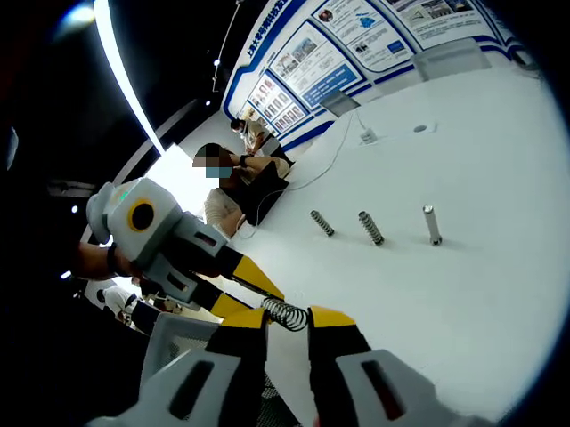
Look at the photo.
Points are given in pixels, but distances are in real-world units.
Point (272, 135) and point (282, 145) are 1.6 meters apart.
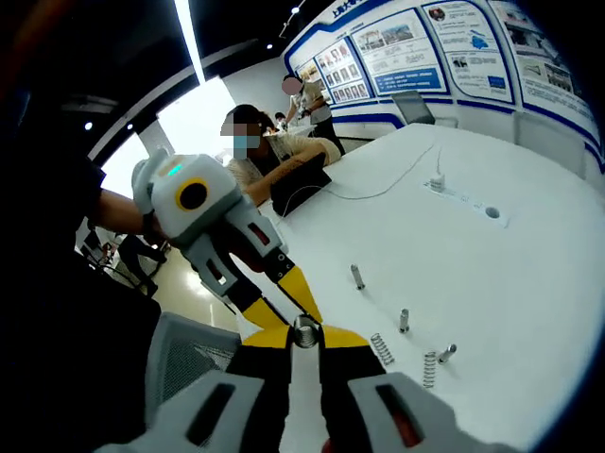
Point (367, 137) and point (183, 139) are 3.8 meters apart.
